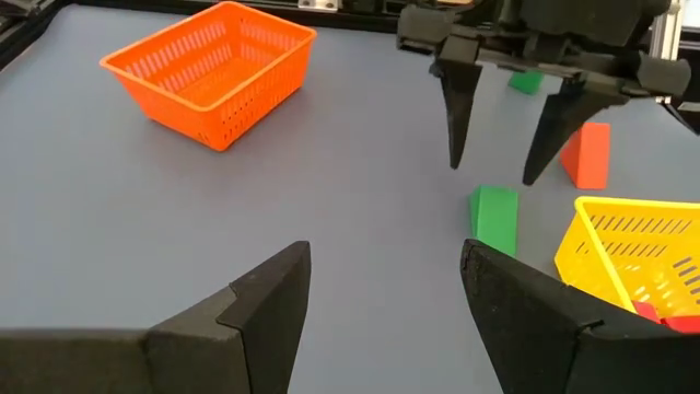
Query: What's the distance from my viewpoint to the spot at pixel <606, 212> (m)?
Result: 0.233
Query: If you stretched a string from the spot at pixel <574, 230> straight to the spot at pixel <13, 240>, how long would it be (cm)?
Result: 37.7
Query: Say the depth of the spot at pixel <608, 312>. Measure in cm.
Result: 6.3
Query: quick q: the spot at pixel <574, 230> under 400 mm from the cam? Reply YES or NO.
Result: YES
